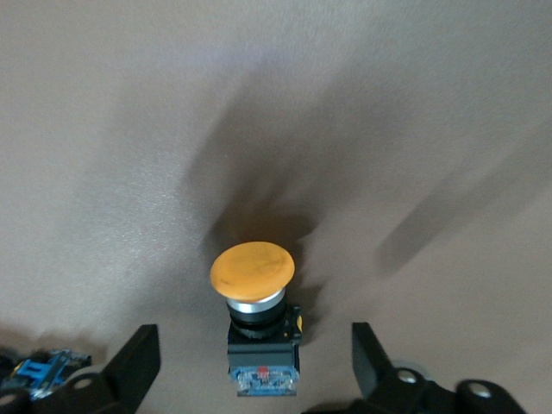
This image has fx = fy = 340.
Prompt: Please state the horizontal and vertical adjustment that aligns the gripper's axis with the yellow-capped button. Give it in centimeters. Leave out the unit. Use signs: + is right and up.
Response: (-0.1, 3.3)

